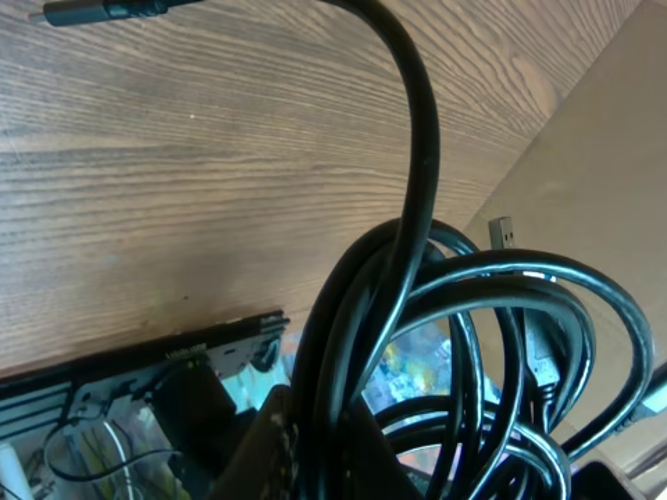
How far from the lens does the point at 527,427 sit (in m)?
0.142

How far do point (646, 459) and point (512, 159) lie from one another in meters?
0.500

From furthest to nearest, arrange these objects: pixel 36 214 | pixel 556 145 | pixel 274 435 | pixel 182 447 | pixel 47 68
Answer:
pixel 556 145, pixel 182 447, pixel 36 214, pixel 47 68, pixel 274 435

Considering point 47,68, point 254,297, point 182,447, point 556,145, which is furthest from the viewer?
point 556,145

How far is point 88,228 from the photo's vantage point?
11.25 inches

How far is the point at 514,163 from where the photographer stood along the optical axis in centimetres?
75.0

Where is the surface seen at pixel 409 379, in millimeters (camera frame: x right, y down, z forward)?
(158, 272, 946)

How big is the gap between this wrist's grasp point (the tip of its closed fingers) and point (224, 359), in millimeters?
405

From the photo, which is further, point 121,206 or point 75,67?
point 121,206

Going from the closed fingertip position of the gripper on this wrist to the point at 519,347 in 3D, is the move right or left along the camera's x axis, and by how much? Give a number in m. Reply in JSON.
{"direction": "right", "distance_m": 0.056}

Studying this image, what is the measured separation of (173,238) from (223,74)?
13.2cm

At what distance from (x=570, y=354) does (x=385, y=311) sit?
7.9cm

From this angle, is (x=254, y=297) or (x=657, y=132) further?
(x=657, y=132)

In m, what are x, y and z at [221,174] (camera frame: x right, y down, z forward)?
(-0.082, -0.056, 0.330)

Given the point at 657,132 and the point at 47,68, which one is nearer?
the point at 47,68

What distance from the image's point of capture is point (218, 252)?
391mm

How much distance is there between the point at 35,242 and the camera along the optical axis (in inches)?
10.49

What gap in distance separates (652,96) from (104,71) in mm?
710

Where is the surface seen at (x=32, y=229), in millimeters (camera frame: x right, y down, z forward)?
(-177, -12, 260)

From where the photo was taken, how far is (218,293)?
0.436 meters

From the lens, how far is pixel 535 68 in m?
0.561

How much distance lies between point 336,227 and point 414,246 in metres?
0.410

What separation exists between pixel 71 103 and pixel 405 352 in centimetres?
82.6

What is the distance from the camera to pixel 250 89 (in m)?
0.296

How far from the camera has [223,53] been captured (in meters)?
0.265

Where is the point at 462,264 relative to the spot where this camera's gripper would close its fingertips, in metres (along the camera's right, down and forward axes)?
(0.033, -0.030, 0.013)

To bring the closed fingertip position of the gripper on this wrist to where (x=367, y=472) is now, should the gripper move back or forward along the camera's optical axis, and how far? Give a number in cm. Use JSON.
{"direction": "back", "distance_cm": 3.4}
